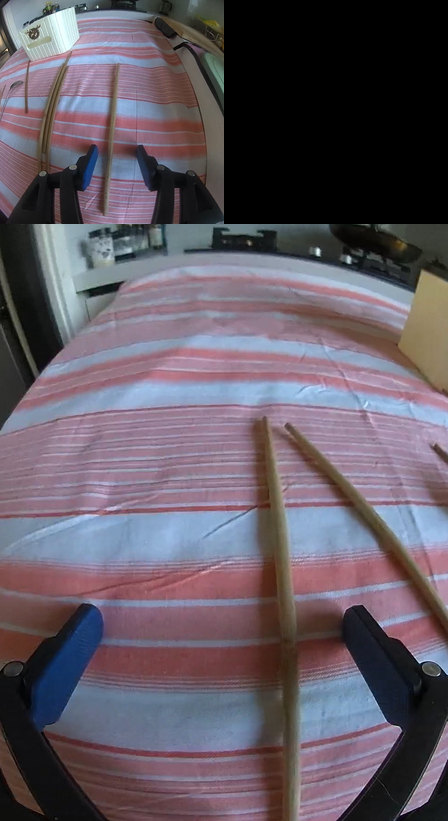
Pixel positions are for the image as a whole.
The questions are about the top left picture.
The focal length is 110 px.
Query: Is the spot at (36,129) or is the white slatted utensil box at (49,39) the farther one from the camera?
A) the white slatted utensil box at (49,39)
B) the spot at (36,129)
Result: A
Query: Do you think the spot at (141,59) or the spot at (28,115) is closer to the camera?
A) the spot at (141,59)
B) the spot at (28,115)
Result: B
Query: depth from camera for the spot at (150,106)
A) 25.0 cm
B) 8.5 cm
C) 14.6 cm
D) 42.8 cm
Result: C
Query: which is deeper the spot at (112,156) or the spot at (40,94)
A) the spot at (112,156)
B) the spot at (40,94)
Result: B
Query: How far back from the lens is the spot at (169,166)?
A) 6.3 cm
B) 2.4 cm
C) 10.3 cm
D) 3.9 cm
Result: C
